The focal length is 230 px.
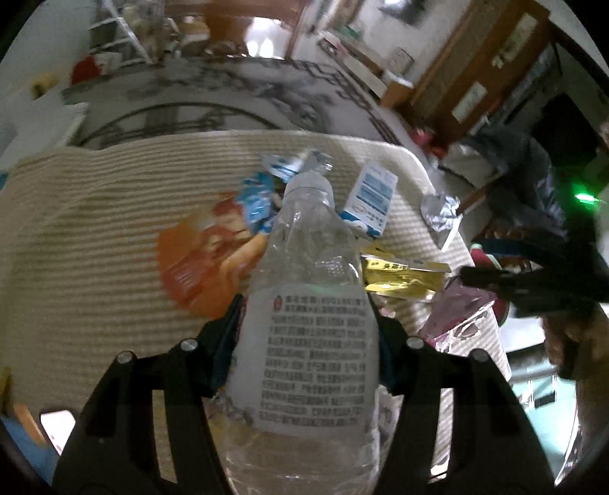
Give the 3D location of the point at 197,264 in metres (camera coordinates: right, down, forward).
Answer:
(-0.083, 0.021, 0.172)

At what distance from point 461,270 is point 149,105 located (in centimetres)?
48.5

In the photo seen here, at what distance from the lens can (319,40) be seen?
277.7 centimetres

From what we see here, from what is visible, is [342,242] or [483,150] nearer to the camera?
[342,242]

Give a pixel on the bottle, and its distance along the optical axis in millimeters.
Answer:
(312, 289), 92 millimeters

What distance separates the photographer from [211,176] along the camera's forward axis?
25.5cm

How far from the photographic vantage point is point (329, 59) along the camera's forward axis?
2.603 m

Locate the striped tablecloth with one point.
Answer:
(95, 229)

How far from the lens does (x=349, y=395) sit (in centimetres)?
6.6

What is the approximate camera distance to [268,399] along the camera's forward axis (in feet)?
0.218

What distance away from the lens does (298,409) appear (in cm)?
6.3

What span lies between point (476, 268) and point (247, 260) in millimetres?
189

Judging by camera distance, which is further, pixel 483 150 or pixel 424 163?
pixel 424 163

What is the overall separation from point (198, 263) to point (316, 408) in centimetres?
14.4

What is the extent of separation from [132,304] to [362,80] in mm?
2989

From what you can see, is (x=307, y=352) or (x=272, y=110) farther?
(x=272, y=110)

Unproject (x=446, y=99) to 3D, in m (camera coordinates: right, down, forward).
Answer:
(1.435, -1.388, 1.704)

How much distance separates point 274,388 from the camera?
69 mm

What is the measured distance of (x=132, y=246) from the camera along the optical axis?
191 mm
